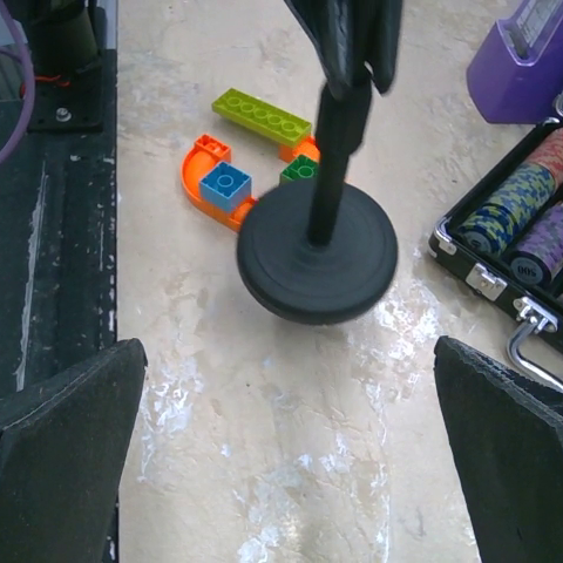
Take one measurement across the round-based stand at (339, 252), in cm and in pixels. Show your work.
Actual size ≈ 10.7 cm
Edges: (237, 252), (397, 252)
Apparent size = 397 − 237 = 160 px
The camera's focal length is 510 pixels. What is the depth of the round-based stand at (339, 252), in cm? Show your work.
Distance from the camera = focal length × actual size ÷ apparent size = 510 × 10.7 ÷ 160 = 34.1 cm
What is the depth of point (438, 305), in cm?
41.6
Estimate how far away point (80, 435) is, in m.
0.102
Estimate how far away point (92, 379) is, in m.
0.108
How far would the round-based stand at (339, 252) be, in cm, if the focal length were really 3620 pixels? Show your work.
Distance from the camera = focal length × actual size ÷ apparent size = 3620 × 10.7 ÷ 160 = 242.1 cm
